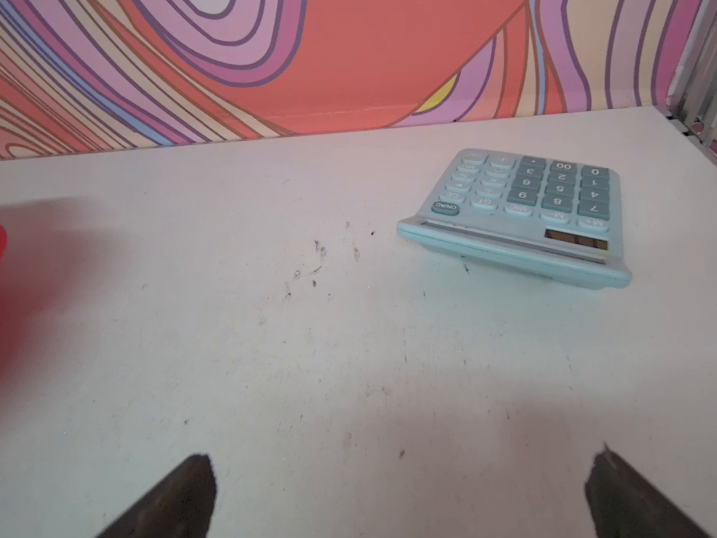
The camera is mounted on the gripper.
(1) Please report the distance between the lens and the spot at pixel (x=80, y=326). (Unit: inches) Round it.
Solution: approximately 10 in
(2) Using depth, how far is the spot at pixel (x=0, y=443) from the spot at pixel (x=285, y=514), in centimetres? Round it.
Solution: approximately 15 cm
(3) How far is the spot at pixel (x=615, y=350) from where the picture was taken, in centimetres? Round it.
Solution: approximately 19 cm
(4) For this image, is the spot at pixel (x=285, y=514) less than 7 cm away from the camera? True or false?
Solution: false
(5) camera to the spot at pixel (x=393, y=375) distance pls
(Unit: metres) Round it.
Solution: approximately 0.21 m
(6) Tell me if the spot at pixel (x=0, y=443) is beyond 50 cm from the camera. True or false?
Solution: false
